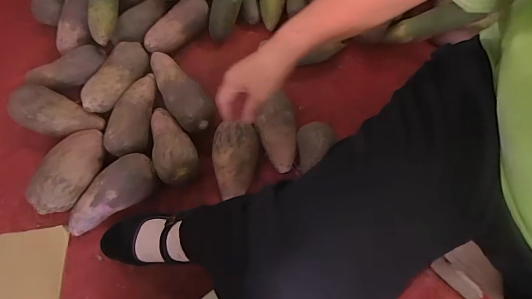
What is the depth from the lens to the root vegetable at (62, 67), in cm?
68.7
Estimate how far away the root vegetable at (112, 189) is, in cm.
60.2
